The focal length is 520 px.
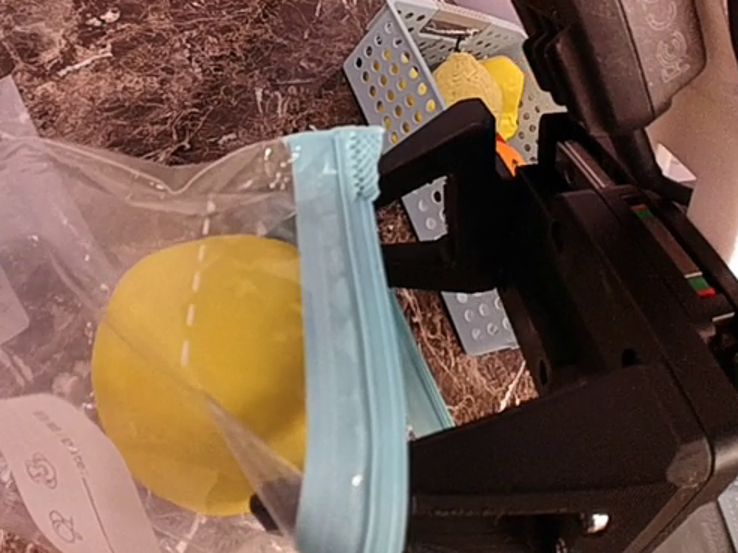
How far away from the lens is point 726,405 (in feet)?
0.209

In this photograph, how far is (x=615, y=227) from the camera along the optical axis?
0.098 metres

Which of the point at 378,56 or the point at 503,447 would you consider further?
the point at 378,56

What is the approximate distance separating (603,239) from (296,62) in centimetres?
35.7

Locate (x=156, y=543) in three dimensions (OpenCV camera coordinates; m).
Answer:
(-0.096, 0.123, 0.201)

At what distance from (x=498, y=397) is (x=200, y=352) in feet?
1.067

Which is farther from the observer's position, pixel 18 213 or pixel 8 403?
pixel 18 213

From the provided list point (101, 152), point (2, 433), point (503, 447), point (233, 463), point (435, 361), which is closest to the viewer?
point (503, 447)

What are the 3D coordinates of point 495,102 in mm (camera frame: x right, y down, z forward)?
(108, -146, 410)

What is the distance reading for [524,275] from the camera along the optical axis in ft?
0.509

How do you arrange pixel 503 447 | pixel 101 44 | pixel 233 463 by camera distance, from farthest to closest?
1. pixel 101 44
2. pixel 233 463
3. pixel 503 447

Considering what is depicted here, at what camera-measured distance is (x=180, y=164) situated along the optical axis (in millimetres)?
303

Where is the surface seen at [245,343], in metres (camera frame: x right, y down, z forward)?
(-0.030, 0.016, 0.121)

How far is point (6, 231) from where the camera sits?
216 millimetres

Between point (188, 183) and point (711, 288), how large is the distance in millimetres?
253

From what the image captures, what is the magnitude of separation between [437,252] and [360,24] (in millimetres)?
375

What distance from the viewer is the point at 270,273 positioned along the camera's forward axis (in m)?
0.131

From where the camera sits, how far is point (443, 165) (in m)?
0.144

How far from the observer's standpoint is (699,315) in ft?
0.256

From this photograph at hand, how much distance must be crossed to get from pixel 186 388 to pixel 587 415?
90 mm

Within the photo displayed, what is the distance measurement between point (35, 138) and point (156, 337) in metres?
0.202

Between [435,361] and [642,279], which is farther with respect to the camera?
[435,361]

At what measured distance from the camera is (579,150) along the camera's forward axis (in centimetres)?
13.1
